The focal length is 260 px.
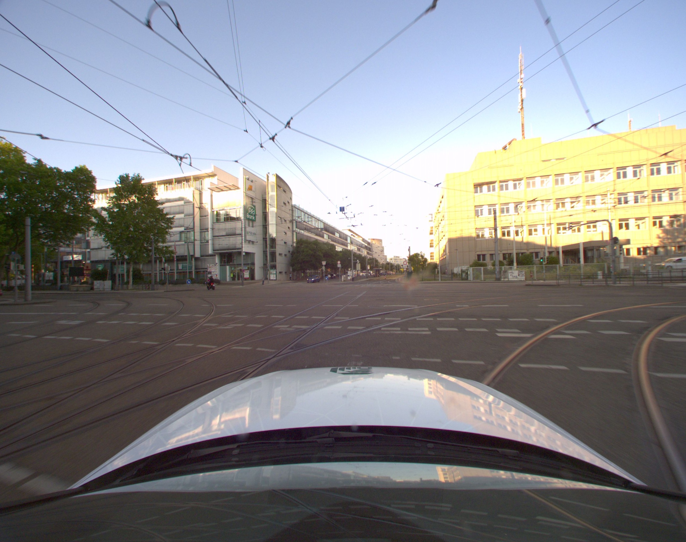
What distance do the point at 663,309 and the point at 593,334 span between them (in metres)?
6.61

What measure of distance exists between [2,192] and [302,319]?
49.6m

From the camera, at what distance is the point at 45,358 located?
5346mm

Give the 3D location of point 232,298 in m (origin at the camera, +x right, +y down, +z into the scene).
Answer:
(-8.82, 2.16, 19.57)

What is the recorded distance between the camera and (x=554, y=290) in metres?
19.4

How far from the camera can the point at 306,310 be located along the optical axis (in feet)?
37.6

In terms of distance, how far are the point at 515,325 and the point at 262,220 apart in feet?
205

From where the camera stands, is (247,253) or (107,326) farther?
(247,253)

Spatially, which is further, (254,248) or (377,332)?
(254,248)

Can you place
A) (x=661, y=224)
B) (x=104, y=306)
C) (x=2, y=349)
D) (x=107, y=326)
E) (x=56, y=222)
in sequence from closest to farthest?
(x=2, y=349)
(x=107, y=326)
(x=104, y=306)
(x=56, y=222)
(x=661, y=224)

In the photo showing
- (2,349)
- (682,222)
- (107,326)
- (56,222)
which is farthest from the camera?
(682,222)

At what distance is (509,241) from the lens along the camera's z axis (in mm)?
50696

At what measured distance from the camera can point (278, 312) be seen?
1090 centimetres

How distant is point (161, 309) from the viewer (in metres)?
13.2

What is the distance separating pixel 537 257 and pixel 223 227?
2581 inches

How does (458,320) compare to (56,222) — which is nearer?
(458,320)

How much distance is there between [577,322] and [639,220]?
60.1 metres

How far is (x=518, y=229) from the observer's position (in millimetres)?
50555

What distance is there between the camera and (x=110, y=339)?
6.77m

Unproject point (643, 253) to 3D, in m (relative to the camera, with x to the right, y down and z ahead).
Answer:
(52.31, -2.72, 45.38)

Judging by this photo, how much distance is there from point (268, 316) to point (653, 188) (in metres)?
68.1

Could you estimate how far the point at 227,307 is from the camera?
13643mm

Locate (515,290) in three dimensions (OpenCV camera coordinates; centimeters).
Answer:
(1308, 164, 2005)
